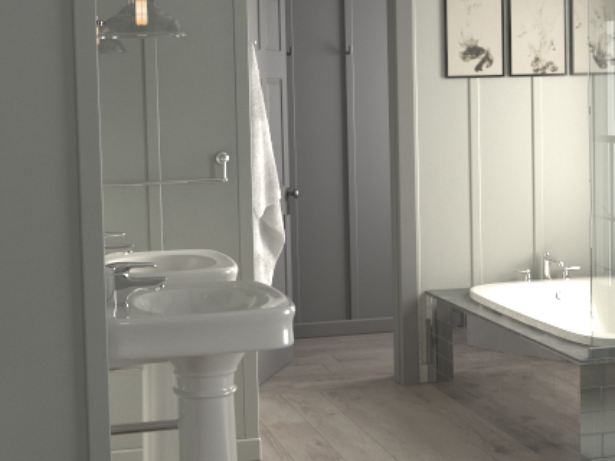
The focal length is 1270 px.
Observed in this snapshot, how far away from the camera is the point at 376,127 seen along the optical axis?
7.59 m

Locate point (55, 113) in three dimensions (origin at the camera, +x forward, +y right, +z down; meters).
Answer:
(3.10, -0.62, -0.29)

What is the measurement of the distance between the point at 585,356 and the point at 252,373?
1.30 meters

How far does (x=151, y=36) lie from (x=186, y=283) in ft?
3.61

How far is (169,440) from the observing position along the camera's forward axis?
14.6ft

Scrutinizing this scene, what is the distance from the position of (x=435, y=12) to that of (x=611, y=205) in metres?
2.01

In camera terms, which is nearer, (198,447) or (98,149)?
(98,149)

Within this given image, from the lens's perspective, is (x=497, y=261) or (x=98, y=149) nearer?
(x=98, y=149)

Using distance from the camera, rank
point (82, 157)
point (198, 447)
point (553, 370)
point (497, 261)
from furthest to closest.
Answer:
point (497, 261) > point (553, 370) > point (198, 447) > point (82, 157)

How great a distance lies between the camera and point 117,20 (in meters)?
3.16

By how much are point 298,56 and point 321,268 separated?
126cm

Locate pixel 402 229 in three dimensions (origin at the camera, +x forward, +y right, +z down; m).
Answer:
(6.28, 0.47, -0.01)

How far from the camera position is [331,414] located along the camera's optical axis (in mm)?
5854

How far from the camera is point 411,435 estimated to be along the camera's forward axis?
18.0 ft

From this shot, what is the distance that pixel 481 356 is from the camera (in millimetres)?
5691

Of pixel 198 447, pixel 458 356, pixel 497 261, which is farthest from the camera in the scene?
pixel 497 261

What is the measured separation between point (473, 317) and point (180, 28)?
2915 mm

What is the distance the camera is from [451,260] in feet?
21.0

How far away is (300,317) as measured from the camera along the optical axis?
7.59 metres

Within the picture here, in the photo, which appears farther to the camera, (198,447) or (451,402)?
(451,402)

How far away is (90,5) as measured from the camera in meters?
3.08

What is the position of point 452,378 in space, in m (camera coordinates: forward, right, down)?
(6.06, 0.69, 0.69)

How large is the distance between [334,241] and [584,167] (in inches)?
66.8
